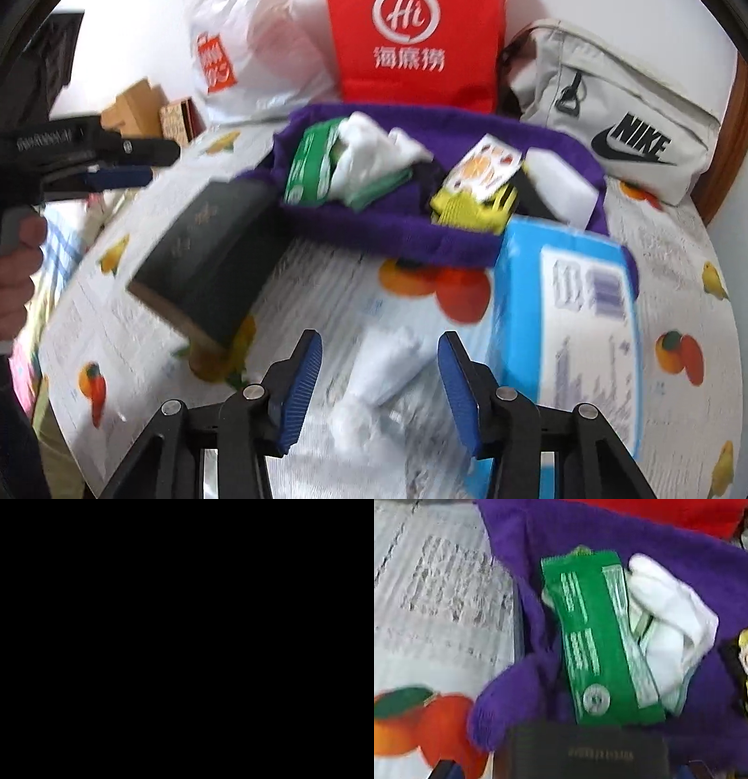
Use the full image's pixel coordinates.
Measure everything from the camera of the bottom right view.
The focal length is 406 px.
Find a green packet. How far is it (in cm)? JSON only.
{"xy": [597, 634], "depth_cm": 25.7}
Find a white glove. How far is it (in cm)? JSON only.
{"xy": [673, 615], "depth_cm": 25.3}
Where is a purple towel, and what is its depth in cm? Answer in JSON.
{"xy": [717, 582], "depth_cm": 37.9}
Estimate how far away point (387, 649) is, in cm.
23.2
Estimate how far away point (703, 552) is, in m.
0.362
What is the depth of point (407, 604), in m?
0.254
